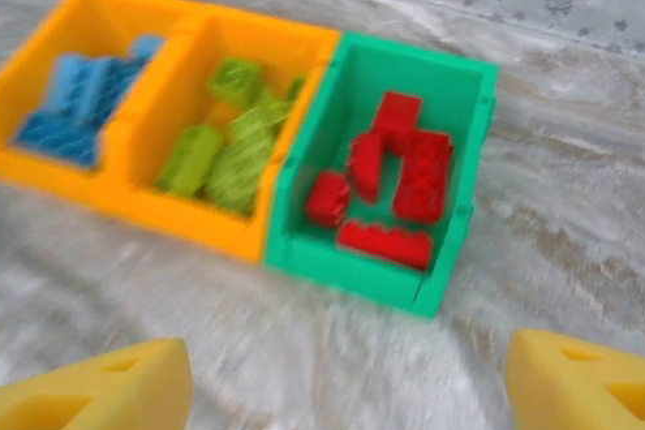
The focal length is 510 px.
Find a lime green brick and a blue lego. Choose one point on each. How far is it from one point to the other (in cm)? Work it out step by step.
Lime green brick: at (233, 84), depth ≈ 41.4 cm
Blue lego: at (46, 133), depth ≈ 39.5 cm
Offset across the image ≈ 14.9 cm
Depth offset = 41.4 − 39.5 = 1.9 cm
Total distance = √(offset across the image² + depth offset²) = √(14.9² + 1.9²) = 15.0 cm
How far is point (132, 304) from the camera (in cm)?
36.9
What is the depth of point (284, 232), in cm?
33.8
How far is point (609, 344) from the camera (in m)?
0.340
